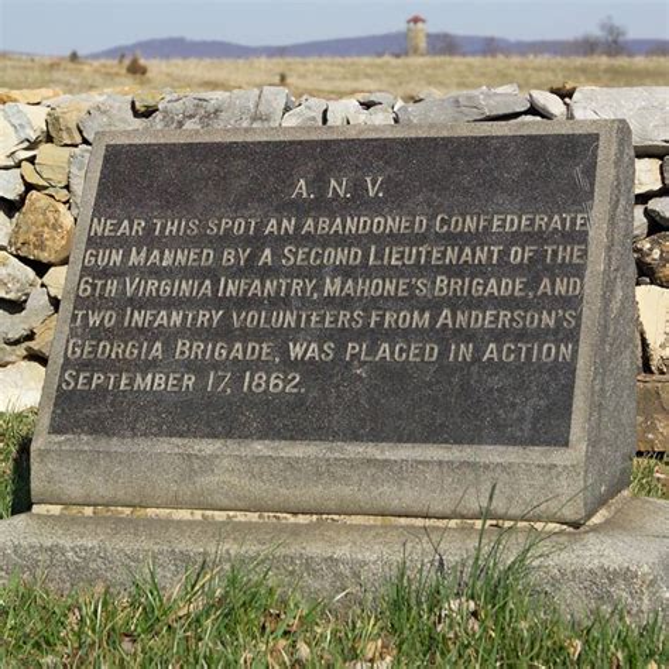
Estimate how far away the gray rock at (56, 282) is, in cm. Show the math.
Endpoints: (64, 265), (58, 300)
Physical size ≈ 20.2 cm
Apparent size = √((64 - 58)² + (300 - 265)²) = 36 px
Focal length ≈ 1540 px
Distance from the camera = focal length × physical size / apparent size = 1540 × 20.2 / 36 = 864.1 cm
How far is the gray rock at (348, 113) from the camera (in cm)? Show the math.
Endpoints: (326, 113), (365, 110)
Physical size ≈ 21.1 cm
Apparent size = √((365 - 326)² + (113 - 110)²) = 39 px
Distance from the camera = focal length × physical size / apparent size = 1540 × 21.1 / 39 = 833.2 cm
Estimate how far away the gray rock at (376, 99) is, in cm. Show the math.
Endpoints: (356, 99), (396, 98)
Physical size ≈ 22.2 cm
Apparent size = √((396 - 356)² + (99 - 98)²) = 40 px
Distance from the camera = focal length × physical size / apparent size = 1540 × 22.2 / 40 = 854.7 cm
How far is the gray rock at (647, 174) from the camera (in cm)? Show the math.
Endpoints: (648, 157), (648, 194)
Physical size ≈ 19.0 cm
Apparent size = 194 - 157 = 37 px
Distance from the camera = focal length × physical size / apparent size = 1540 × 19.0 / 37 = 790.8 cm
